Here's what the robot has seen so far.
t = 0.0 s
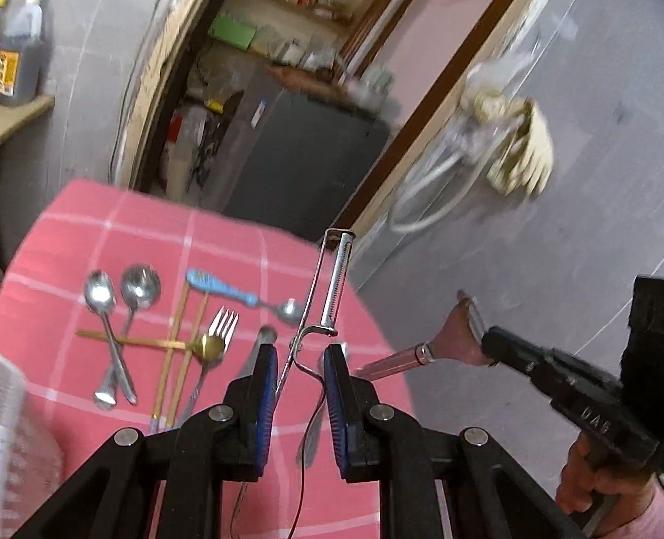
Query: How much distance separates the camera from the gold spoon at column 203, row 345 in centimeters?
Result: 26.5
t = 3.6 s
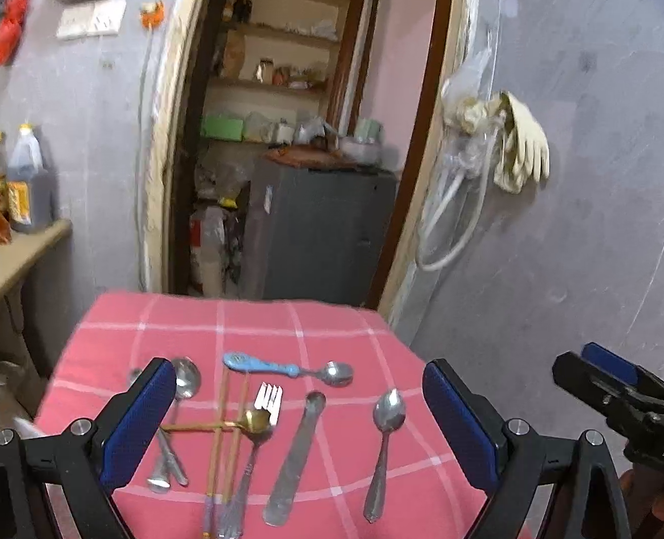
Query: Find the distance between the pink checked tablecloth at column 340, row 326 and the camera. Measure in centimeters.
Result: 43.3
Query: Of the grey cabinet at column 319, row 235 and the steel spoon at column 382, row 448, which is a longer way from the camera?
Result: grey cabinet
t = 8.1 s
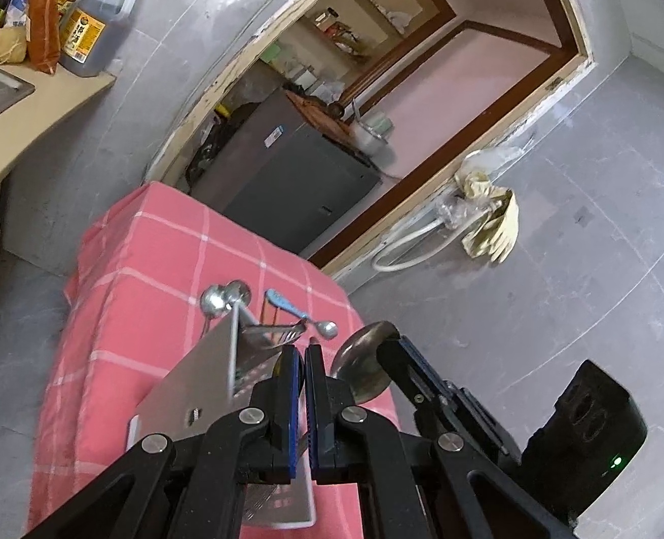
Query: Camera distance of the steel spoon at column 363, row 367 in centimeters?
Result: 18.1
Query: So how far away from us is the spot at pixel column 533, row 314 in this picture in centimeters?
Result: 73.9
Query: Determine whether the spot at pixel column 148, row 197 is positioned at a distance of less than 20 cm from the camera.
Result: no
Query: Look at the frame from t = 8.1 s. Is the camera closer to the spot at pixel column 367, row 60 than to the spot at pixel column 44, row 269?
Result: no
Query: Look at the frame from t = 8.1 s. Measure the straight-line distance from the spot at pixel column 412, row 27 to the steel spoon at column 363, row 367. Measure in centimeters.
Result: 221.0
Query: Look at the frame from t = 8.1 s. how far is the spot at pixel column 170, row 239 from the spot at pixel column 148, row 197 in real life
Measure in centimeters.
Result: 8.6
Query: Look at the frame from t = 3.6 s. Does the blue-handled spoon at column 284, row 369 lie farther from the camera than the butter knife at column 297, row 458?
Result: yes
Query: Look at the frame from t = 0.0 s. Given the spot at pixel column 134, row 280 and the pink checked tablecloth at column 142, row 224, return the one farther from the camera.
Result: pink checked tablecloth at column 142, row 224
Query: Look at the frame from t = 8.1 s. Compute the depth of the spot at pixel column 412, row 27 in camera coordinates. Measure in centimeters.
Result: 155.0
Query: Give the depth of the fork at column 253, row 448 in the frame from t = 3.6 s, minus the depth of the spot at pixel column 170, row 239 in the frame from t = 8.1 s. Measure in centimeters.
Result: -11.3
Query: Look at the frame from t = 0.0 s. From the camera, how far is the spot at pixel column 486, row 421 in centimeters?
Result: 59.9
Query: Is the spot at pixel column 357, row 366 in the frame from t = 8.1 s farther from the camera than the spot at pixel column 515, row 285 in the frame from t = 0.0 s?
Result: no
